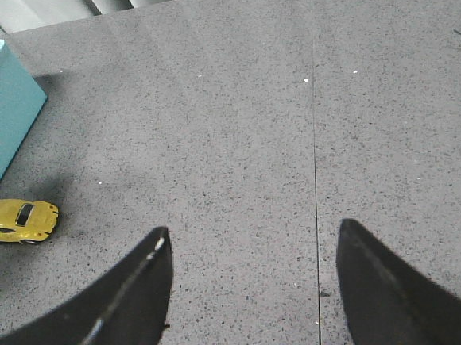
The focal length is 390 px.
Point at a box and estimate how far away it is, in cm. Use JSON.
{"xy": [17, 107], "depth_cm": 53.7}
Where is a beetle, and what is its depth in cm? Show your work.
Location: (28, 221)
Edge pixels: (29, 201), (29, 243)
Apparent span = 243 - 201 = 42 px
Real span ≈ 4.6 cm
Depth = focal length · real span / apparent span = 390 · 4.6 / 42 = 42.7 cm
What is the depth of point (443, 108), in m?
0.401
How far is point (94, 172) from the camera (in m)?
0.481
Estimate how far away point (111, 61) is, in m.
0.612
